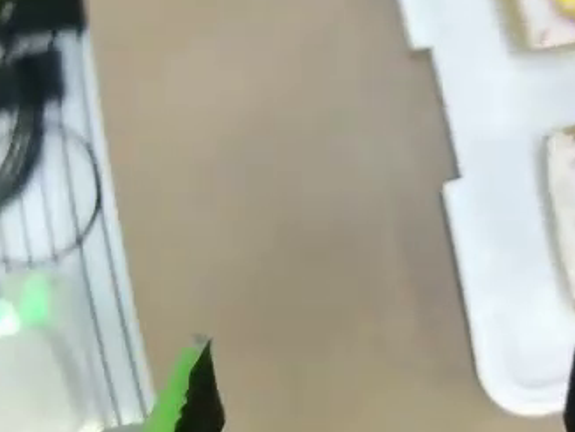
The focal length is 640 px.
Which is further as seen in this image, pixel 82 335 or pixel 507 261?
pixel 82 335

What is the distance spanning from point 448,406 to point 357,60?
26.9 centimetres

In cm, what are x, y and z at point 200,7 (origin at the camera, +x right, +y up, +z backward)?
(-7.0, 16.0, -47.4)

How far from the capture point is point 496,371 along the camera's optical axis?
1.408 ft

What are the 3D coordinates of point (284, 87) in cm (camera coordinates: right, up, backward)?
(-0.3, 9.5, -46.7)

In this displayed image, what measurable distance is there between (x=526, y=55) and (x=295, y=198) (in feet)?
0.671

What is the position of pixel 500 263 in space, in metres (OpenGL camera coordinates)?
(0.153, -0.036, -0.444)

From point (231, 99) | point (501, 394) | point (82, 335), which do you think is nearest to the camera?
point (501, 394)

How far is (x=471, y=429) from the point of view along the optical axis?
45.5 centimetres

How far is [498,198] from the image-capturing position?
445 millimetres

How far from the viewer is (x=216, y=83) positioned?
471 mm

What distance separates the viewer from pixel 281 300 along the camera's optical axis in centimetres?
46.6

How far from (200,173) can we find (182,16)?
0.124 metres

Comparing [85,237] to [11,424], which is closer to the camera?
[11,424]

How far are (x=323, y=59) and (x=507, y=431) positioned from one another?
0.318 m

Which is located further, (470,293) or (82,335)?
(82,335)

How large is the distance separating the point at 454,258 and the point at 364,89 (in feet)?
0.465

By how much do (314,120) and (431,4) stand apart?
124mm

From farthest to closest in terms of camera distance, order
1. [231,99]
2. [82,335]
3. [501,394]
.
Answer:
[82,335], [231,99], [501,394]

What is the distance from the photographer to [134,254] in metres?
0.474

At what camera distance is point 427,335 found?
1.500 ft

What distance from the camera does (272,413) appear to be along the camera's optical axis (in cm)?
46.7

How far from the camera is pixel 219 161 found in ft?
1.542
